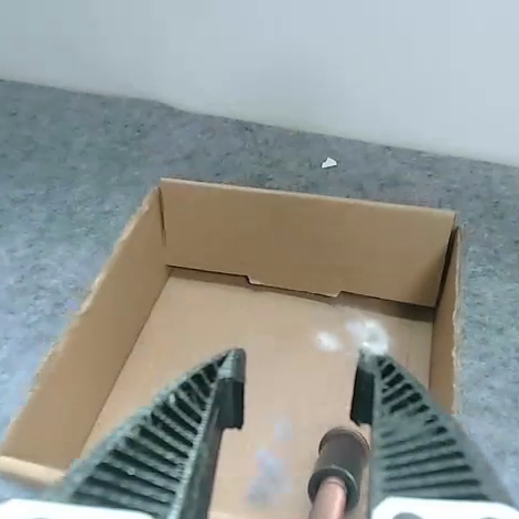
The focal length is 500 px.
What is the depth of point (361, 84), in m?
0.336
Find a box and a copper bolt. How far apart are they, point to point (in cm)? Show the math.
Box: at (276, 274), depth ≈ 26.6 cm
Copper bolt: at (332, 490), depth ≈ 16.1 cm
Gap across the image ≈ 7.1 cm
Depth gap = 26.6 - 16.1 = 10.5 cm
Distance = √(gap across the image² + depth gap²) = √(7.1² + 10.5²) = 12.7 cm
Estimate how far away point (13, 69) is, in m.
0.448
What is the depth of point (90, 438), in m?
0.225
